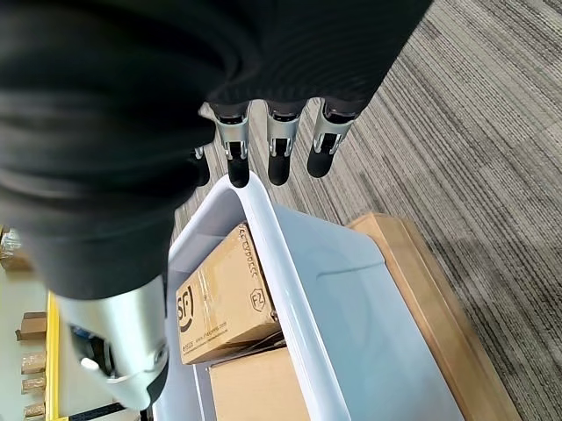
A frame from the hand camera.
> Say which is more distant from the camera: the spot at x=457, y=342 or the spot at x=412, y=79.
The spot at x=412, y=79
> How far does the camera sit from the spot at x=529, y=60 (centimetres)?
41.5 cm
> depth of the spot at x=198, y=383
(Unit: centimetres)
44.5 cm
> What distance is the spot at x=77, y=340 from the camera at (centimetres)?
7.7 cm
> Estimate the camera's range to the spot at x=470, y=78. (Unit: centimetres)
46.4 cm
> What distance separates the spot at x=33, y=240 from the camera (centimetres)?
5.6 cm
